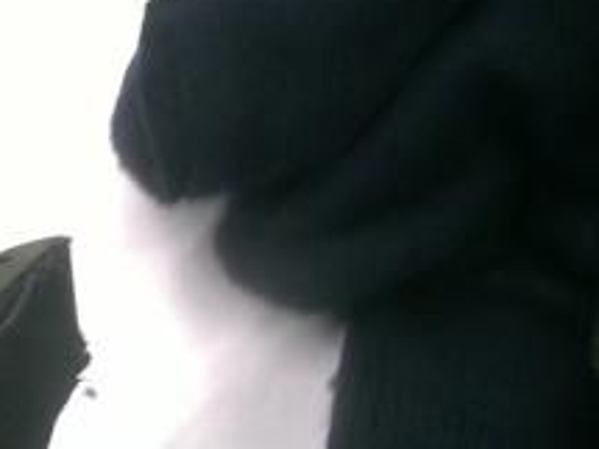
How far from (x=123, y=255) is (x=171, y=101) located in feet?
0.198

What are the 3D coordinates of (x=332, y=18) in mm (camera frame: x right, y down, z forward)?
(6, -37, 109)

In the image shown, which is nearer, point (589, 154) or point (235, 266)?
point (589, 154)

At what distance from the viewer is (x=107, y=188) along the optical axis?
0.558 ft

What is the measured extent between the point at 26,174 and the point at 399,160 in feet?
0.367

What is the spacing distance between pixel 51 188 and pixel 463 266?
0.114m

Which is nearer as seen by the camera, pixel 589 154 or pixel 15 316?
pixel 15 316

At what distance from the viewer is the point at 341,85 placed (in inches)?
4.57

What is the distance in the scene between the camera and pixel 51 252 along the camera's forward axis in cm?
8.4

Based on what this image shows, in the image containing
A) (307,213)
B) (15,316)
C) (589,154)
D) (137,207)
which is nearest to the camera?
(15,316)

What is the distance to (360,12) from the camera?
0.109 meters

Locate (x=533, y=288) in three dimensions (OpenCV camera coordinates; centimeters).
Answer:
(4.8, 1.3, 12.6)

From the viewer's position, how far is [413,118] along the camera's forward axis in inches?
4.55

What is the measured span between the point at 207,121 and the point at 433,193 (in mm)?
44

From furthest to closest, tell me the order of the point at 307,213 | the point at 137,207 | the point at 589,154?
1. the point at 137,207
2. the point at 307,213
3. the point at 589,154

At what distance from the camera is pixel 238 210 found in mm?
148

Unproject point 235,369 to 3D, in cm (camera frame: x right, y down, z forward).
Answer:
(-1.5, 3.4, 14.3)

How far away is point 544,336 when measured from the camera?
4.84 inches

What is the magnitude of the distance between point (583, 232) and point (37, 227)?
0.435 ft

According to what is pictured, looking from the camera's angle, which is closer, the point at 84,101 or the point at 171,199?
the point at 171,199

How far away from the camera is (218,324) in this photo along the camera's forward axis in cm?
14.9

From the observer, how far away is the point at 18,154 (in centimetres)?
17.5
